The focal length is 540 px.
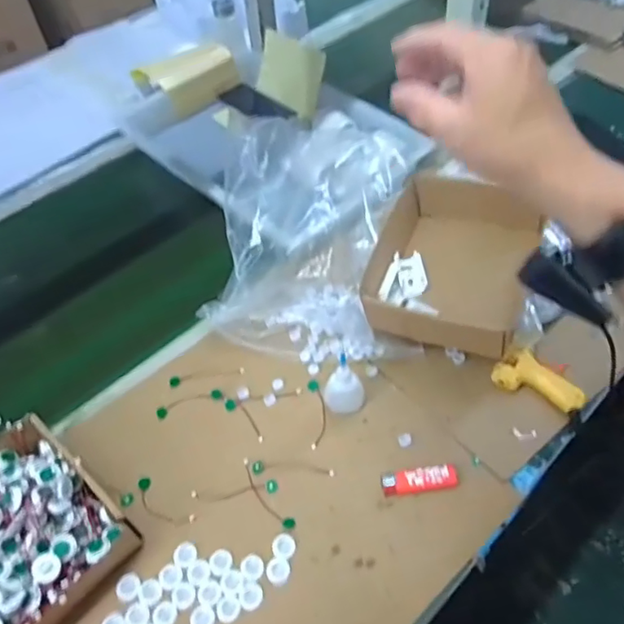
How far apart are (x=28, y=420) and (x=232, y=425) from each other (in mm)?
215

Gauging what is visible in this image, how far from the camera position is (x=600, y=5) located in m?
1.162

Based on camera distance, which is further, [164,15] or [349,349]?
[164,15]

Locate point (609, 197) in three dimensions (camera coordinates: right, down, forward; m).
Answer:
(0.189, -0.072, 0.346)

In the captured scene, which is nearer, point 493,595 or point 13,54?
point 493,595

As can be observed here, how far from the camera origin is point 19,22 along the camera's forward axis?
2.230m

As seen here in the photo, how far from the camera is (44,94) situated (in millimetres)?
1134

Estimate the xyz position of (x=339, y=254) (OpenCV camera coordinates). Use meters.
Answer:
(0.038, -0.078, 0.755)

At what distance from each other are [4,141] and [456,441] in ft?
3.228

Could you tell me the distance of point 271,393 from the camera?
2.159 feet

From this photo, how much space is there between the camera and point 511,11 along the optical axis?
3.949 ft

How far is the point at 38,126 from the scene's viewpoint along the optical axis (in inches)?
42.88

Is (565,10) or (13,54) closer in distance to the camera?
(565,10)

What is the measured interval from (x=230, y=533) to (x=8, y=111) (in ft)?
3.164

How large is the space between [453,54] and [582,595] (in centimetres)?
120.2

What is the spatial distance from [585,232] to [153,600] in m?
0.503

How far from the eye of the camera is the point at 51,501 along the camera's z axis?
20.15 inches

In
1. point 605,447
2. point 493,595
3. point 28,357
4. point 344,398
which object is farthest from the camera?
point 605,447

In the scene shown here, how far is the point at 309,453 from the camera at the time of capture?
0.611 metres

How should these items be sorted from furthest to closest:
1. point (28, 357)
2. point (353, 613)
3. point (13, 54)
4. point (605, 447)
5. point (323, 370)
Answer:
point (13, 54), point (605, 447), point (28, 357), point (323, 370), point (353, 613)

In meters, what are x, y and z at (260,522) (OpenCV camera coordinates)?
(-0.055, 0.223, 0.565)

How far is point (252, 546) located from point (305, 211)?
438mm

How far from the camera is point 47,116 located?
3.621ft
